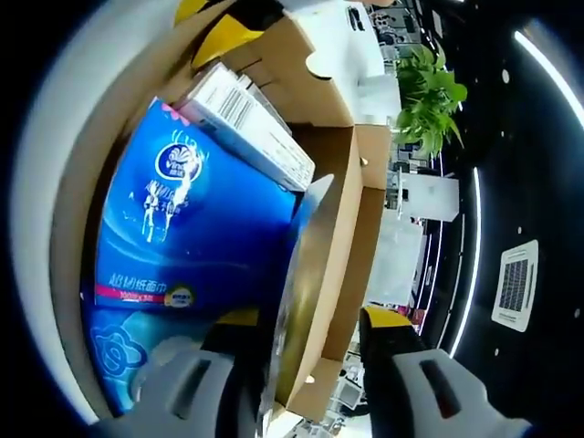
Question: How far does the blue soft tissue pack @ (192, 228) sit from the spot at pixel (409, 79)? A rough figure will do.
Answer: They're about 60 centimetres apart.

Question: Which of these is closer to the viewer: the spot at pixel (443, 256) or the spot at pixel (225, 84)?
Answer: It looks like the spot at pixel (225, 84) is nearer.

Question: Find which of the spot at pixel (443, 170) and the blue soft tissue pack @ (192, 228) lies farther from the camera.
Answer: The spot at pixel (443, 170) is the more distant one.

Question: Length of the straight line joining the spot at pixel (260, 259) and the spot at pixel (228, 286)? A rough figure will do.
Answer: About 3 centimetres.

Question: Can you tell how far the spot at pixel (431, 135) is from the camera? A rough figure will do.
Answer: 44 centimetres.

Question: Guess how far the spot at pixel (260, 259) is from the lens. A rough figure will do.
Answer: Estimated at 13 centimetres.

